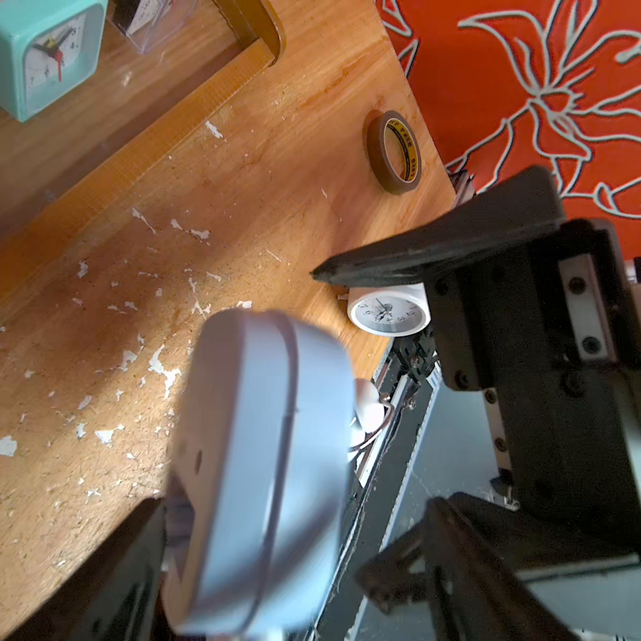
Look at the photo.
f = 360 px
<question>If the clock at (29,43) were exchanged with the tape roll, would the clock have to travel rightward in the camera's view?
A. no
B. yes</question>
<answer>B.</answer>
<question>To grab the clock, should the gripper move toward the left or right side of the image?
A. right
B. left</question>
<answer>B.</answer>
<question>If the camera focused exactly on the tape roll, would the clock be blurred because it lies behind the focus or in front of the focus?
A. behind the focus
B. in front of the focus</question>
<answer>B.</answer>
